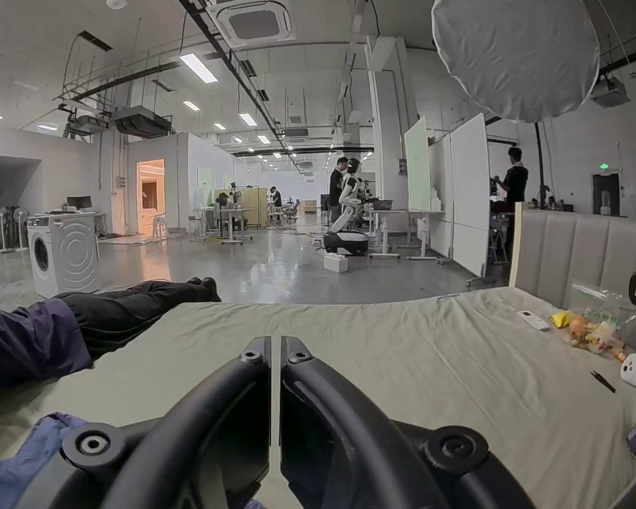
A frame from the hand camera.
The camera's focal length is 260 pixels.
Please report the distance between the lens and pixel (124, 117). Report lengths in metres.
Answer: 4.634
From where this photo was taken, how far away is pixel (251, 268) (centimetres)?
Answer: 348.2
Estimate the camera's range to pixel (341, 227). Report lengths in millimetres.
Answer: 4142
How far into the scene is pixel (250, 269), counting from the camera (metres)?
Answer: 3.480
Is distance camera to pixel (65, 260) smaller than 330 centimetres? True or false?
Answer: true
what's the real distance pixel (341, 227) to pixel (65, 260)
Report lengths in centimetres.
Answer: 371.9
